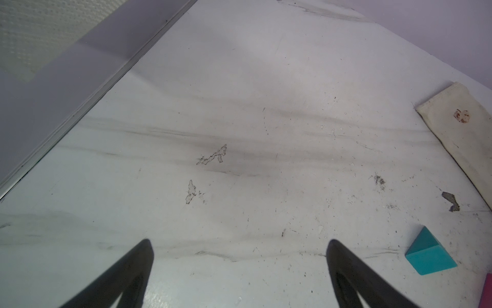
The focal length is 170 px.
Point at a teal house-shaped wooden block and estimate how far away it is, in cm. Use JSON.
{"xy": [428, 256], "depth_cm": 22.4}
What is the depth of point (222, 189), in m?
0.23
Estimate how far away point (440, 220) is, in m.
0.26
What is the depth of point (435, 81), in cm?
34.0
